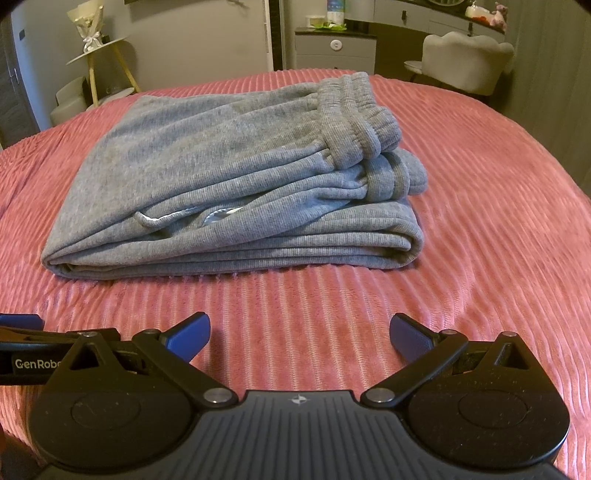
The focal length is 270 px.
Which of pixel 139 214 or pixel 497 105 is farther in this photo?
pixel 497 105

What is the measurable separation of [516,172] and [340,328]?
321 millimetres

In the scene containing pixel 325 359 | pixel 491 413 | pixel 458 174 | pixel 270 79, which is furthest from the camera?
pixel 270 79

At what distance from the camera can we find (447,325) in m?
0.16

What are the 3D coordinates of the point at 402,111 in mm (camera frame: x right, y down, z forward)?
(154, -223, 375)

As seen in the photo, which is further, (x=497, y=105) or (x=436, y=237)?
(x=497, y=105)

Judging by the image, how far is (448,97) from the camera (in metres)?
0.44

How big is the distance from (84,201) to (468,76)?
142.8 cm

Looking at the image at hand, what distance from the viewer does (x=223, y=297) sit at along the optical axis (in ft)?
0.59

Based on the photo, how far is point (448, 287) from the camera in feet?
0.58

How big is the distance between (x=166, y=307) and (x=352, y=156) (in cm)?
16.2

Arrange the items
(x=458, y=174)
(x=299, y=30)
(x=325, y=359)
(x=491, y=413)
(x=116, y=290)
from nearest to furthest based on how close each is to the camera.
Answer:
(x=491, y=413) < (x=325, y=359) < (x=116, y=290) < (x=458, y=174) < (x=299, y=30)

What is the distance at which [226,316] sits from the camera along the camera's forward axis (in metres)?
0.17

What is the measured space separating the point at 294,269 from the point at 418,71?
1.40 meters

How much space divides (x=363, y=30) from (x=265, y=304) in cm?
147.4

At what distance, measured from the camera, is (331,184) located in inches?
6.77

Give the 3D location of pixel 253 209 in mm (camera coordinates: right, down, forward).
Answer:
(-30, -26, 161)

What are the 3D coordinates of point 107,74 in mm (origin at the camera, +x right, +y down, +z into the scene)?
(-1418, -1285, 1276)

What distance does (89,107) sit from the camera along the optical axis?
129.9 centimetres

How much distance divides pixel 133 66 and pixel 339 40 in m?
1.44

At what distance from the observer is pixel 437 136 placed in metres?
0.33

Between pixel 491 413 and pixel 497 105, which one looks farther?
pixel 497 105

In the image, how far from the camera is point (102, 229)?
0.528 feet
